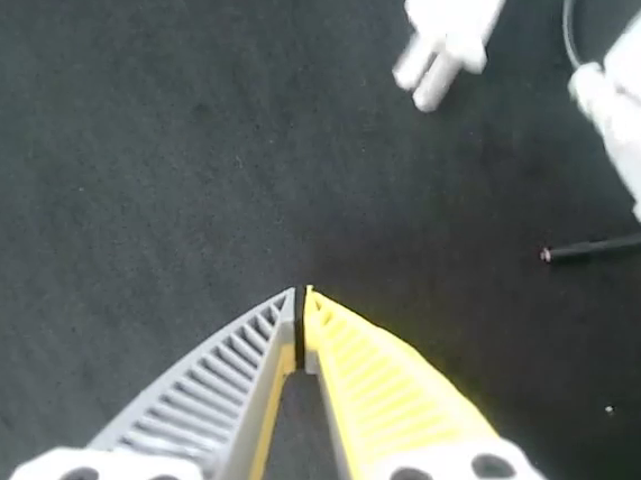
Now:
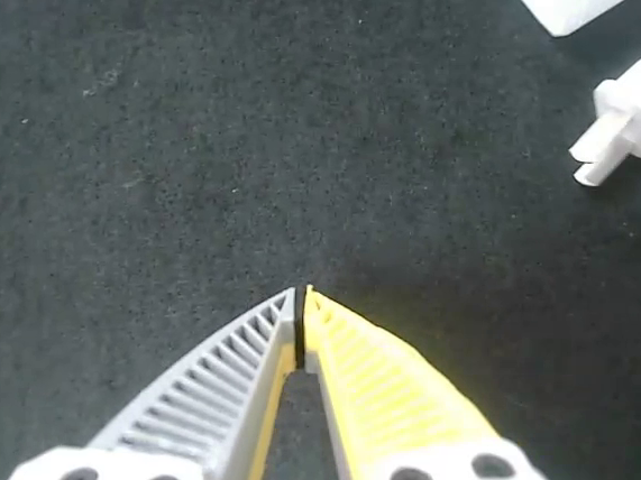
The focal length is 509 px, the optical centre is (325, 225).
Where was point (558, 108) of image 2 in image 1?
[387, 30]
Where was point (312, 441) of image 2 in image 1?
hidden
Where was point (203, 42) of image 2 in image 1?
[19, 36]
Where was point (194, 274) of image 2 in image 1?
[61, 279]
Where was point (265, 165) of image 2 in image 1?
[108, 152]
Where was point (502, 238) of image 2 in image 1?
[356, 175]
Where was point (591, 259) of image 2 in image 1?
[444, 177]
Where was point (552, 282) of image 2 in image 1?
[411, 207]
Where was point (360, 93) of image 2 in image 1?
[189, 56]
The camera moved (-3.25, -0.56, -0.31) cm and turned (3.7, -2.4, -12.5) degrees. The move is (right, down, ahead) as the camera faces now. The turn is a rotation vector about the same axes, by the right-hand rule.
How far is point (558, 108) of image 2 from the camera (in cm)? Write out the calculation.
Same point in image 1: (387, 30)
Lens distortion: small
With the camera's turn undone = (387, 30) rotated by (-3.7, 2.4, 12.5) degrees = (444, 85)
Shift in x = 444 - 558 = -114 px
Pixels from centre = 444 - 325 = 119 px
Depth = (focal length * move right - pixels from centre * move ahead) / shift = (509 * (-3.25) - 119 * (-0.31)) / (-114) = (-1654.25 - (-36.89)) / (-114) = -1617.36 / (-114) = 14.2 cm
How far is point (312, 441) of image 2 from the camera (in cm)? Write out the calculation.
Same point in image 1: hidden, so can't triangulate
Depth ≈ 13.7 cm
